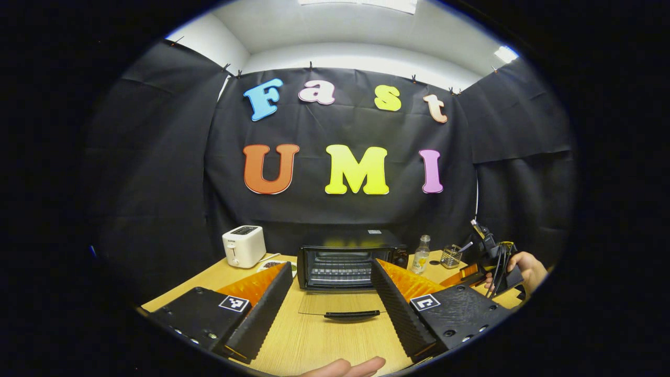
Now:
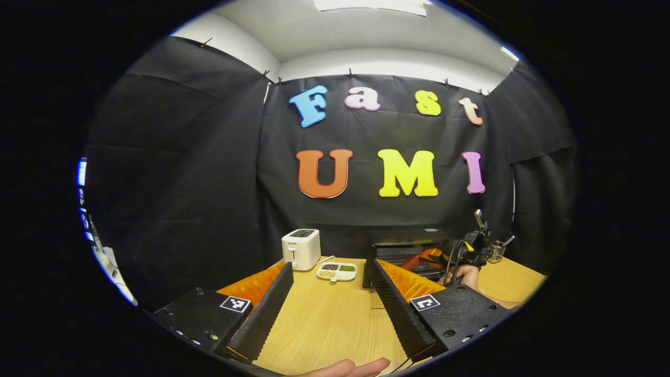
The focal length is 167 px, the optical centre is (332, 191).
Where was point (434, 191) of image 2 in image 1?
[385, 190]
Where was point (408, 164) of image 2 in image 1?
[358, 161]
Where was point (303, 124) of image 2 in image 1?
[254, 118]
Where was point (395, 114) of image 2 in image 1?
[350, 109]
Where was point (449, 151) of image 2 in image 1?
[405, 148]
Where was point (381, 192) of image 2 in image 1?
[327, 189]
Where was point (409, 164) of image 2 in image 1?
[359, 160]
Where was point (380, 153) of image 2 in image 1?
[328, 148]
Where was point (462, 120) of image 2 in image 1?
[424, 117]
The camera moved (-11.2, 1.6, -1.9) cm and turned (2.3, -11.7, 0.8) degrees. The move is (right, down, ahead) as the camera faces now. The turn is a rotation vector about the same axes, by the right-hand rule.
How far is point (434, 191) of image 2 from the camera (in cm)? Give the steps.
Match in image 1: (385, 190)
Lens distortion: too large to triangulate
Depth by eye ~ 78.1 cm
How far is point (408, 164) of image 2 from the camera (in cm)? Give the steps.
Match in image 1: (358, 161)
Lens distortion: too large to triangulate
Depth by eye ~ 83.4 cm
